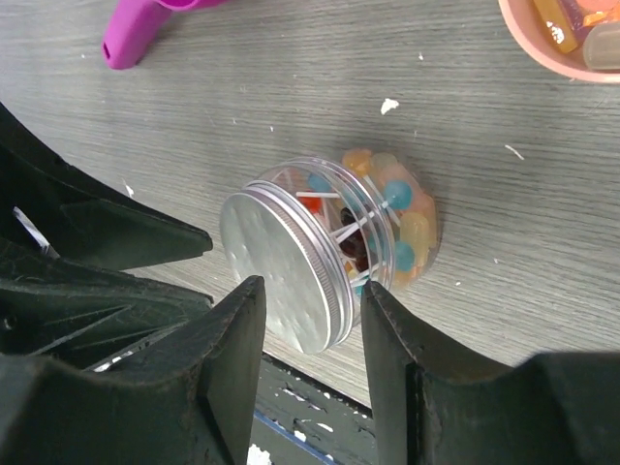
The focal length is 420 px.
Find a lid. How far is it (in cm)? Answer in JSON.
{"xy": [281, 247], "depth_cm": 16.9}
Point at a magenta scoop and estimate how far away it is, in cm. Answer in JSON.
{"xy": [136, 29], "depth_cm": 27.1}
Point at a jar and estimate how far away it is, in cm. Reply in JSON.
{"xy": [329, 223], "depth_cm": 16.8}
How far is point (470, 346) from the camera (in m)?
0.220
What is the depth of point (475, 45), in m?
0.180
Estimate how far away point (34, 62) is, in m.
0.443
